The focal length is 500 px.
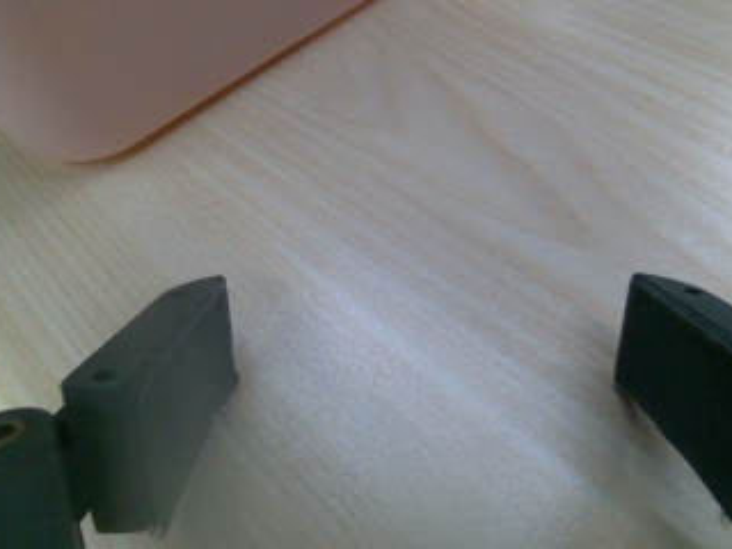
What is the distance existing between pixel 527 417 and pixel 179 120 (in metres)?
0.119

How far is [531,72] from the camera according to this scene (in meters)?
0.145

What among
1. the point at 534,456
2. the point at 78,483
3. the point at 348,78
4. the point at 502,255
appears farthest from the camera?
the point at 348,78

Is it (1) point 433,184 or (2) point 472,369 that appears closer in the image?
(2) point 472,369

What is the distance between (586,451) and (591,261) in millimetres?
43

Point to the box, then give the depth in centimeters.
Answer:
(92, 69), 11.3 centimeters

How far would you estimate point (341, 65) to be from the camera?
0.492 ft

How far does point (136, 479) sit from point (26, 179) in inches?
4.18

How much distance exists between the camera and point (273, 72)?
0.491 ft

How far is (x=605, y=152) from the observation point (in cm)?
12.9

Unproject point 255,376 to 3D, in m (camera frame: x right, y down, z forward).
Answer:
(-0.023, 0.021, 0.104)

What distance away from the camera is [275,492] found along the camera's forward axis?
0.305 ft

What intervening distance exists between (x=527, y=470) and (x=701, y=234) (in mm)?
72

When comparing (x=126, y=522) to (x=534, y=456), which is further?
(x=534, y=456)

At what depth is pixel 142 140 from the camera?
138mm

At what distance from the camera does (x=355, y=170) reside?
13.0cm

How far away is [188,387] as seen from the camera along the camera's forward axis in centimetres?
7.5

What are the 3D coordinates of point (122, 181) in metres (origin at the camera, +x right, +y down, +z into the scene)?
(-0.064, -0.024, 0.132)
